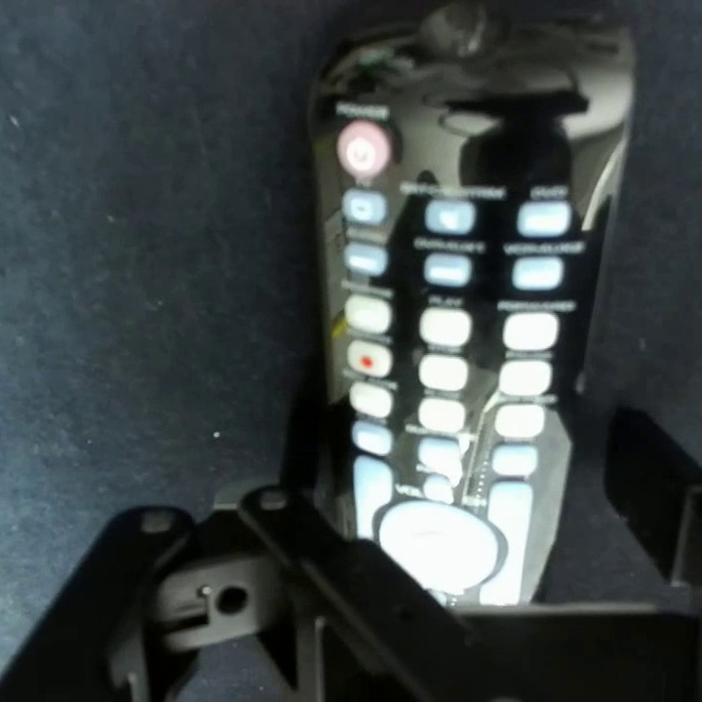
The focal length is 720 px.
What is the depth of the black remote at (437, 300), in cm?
12.4
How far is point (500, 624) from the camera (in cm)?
9.2
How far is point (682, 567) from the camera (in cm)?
13.4
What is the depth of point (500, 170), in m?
0.106
